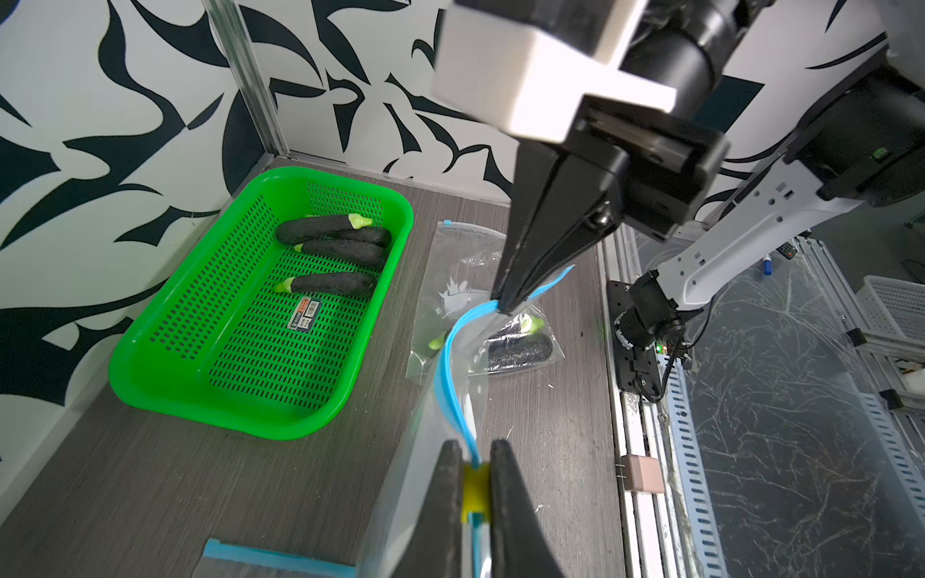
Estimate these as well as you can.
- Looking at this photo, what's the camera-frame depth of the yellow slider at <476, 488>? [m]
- 0.082 meters.
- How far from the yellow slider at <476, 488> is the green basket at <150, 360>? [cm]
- 47.6 centimeters.
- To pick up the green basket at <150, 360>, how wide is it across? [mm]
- 255 millimeters.
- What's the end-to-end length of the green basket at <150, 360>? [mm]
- 375 millimeters.
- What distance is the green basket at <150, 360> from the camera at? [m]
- 0.374 meters.
